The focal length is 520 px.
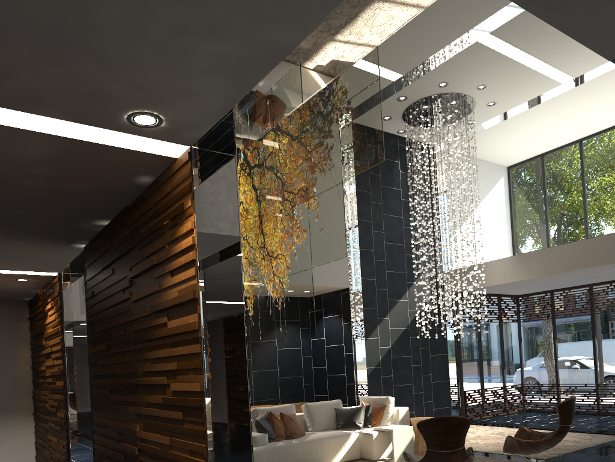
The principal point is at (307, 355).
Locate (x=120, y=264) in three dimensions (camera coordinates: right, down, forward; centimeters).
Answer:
(-160, -78, 443)

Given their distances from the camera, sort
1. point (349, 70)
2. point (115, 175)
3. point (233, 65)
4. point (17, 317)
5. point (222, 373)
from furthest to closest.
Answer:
point (17, 317) → point (349, 70) → point (115, 175) → point (222, 373) → point (233, 65)

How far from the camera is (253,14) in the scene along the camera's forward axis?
2.01 m

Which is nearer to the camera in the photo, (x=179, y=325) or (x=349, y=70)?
(x=179, y=325)

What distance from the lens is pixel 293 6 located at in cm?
198

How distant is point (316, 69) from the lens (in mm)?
2404

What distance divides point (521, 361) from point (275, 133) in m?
9.77

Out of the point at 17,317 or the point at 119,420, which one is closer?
the point at 119,420

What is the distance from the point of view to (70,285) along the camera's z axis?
22.2 ft

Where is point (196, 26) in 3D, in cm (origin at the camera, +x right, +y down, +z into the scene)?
(-44, -130, 205)

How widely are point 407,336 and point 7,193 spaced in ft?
25.7

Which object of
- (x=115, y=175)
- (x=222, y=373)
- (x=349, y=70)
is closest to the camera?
(x=222, y=373)

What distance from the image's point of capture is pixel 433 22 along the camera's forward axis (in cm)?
699

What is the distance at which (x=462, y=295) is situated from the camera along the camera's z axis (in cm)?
1125

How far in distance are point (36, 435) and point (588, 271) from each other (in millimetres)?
10030

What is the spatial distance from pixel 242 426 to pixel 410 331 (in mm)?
7599

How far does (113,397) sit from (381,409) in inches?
170

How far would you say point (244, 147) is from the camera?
126 inches

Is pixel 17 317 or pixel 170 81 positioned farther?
pixel 17 317

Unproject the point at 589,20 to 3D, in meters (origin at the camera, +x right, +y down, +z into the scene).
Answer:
(1.18, -1.40, 2.16)

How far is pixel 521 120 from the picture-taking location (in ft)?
33.1

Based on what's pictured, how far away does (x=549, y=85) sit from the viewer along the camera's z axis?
8.84 meters

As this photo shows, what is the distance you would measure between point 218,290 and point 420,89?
7271 millimetres
